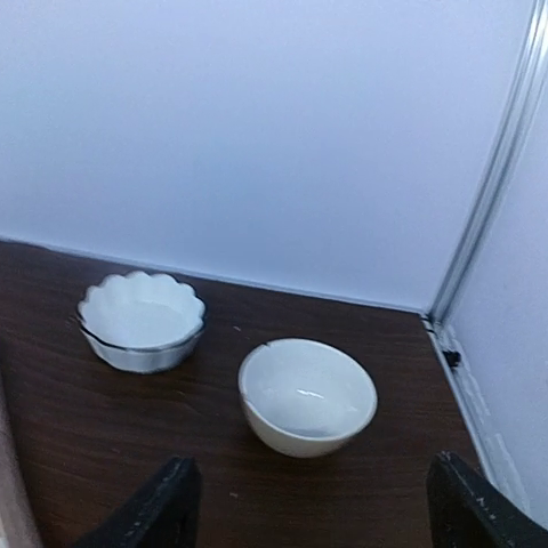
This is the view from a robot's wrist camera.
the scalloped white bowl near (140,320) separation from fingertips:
378 millimetres
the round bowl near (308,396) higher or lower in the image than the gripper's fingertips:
Higher
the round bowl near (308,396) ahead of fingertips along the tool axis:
221 millimetres
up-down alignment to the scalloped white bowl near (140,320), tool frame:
Down 132 millimetres
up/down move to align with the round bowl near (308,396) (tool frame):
Down 170 millimetres
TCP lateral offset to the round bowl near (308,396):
Left 2 millimetres
